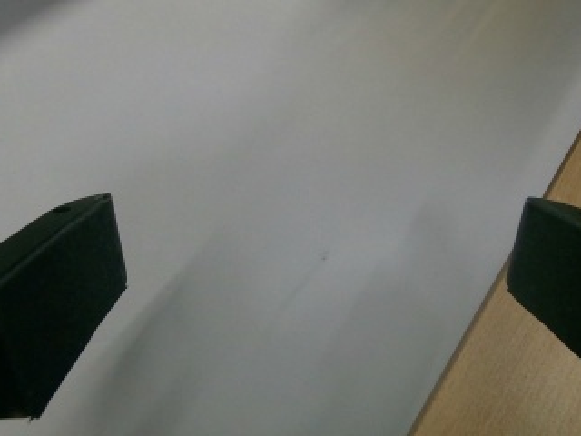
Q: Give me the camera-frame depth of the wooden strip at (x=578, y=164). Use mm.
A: 142
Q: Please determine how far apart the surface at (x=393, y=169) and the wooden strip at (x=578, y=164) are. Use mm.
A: 69
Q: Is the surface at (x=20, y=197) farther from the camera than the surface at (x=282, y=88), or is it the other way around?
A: surface at (x=282, y=88)
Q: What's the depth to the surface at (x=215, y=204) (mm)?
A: 130
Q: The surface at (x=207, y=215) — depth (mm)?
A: 128
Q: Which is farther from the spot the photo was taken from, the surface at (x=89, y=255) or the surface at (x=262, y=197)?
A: surface at (x=262, y=197)
